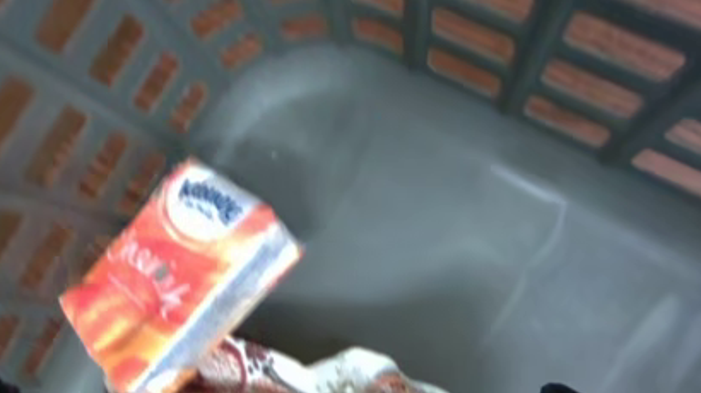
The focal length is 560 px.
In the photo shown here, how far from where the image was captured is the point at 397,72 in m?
0.213

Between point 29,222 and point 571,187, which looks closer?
point 29,222

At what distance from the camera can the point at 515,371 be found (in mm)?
199

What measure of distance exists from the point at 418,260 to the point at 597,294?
0.060 m

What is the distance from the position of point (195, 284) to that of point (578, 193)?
0.440ft

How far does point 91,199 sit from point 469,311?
0.455 feet

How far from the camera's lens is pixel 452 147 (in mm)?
213

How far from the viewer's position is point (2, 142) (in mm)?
139

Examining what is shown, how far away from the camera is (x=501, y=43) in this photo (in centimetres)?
16.2

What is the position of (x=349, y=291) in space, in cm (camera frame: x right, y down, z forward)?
(-0.1, 3.6, 21.2)

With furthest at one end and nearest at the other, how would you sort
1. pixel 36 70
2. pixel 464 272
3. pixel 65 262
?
pixel 464 272, pixel 65 262, pixel 36 70

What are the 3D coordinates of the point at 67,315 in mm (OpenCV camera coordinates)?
(-102, 43, 188)

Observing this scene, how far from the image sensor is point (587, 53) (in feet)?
0.478

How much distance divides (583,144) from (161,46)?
13.9cm

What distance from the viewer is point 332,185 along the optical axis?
0.219 meters

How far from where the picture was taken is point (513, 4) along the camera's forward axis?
0.143 meters

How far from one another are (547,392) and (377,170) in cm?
13.1

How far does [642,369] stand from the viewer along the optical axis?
193mm

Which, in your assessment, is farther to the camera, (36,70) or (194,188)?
(194,188)

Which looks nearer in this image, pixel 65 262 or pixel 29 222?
pixel 29 222

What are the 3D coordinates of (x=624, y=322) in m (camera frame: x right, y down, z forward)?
(0.090, 0.042, 0.196)

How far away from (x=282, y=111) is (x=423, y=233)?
7.4 centimetres

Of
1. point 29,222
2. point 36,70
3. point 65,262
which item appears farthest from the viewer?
point 65,262
